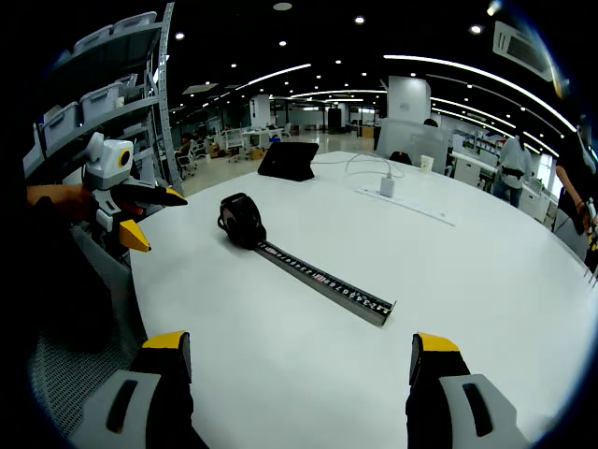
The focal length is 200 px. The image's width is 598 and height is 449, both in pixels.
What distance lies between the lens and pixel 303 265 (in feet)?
0.931

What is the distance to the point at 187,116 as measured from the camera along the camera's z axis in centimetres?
447.1

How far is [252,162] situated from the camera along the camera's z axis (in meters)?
3.837

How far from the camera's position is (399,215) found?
417 millimetres

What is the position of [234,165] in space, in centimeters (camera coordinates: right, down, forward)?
(-140.6, -154.3, 379.8)

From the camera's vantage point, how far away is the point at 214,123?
4.861 meters

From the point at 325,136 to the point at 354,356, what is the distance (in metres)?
5.355

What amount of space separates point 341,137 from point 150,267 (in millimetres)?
5309

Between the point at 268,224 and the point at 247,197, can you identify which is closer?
the point at 247,197

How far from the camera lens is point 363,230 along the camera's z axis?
1.206ft

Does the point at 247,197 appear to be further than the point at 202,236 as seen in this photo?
No

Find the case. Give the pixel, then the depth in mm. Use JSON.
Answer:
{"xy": [243, 220], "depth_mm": 308}

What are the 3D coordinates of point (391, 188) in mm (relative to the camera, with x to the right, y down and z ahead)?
(248, -137, 492)

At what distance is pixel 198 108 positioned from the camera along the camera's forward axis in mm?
4475

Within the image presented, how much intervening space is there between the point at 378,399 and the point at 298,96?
6.260 m

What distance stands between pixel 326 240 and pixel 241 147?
4.901 metres

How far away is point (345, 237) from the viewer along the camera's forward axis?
0.352 metres

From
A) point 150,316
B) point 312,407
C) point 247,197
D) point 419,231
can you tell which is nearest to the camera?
point 312,407
